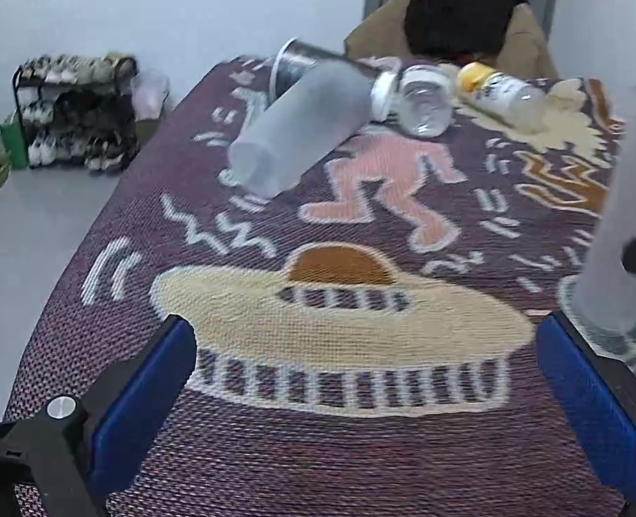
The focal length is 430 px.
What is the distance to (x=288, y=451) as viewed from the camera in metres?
0.186

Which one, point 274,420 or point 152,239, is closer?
point 274,420

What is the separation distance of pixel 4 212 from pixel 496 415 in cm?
207.6

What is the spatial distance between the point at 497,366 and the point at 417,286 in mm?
76

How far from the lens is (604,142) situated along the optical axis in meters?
0.507

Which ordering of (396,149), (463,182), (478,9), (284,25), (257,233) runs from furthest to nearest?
(284,25), (478,9), (396,149), (463,182), (257,233)

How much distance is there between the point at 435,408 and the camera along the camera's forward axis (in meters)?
0.204

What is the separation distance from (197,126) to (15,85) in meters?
1.870

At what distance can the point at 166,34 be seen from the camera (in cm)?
164.8

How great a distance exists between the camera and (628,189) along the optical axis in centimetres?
18.1

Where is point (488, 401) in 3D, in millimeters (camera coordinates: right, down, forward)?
(87, 78, 206)

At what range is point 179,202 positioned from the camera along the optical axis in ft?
1.049

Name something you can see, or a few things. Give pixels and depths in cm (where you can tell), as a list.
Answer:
- glass jar (419, 100)
- cloth (364, 483): 17.3 cm
- yellow-capped bottle (502, 93): 49.1 cm
- metal tumbler (308, 58)
- shoe rack (78, 107): 167.4 cm

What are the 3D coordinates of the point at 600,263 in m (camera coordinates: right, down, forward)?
(0.170, 0.008, 0.220)

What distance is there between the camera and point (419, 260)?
0.292 metres

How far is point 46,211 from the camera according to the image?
1604mm

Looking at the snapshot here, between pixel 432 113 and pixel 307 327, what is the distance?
0.319m

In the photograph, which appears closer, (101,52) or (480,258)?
(480,258)
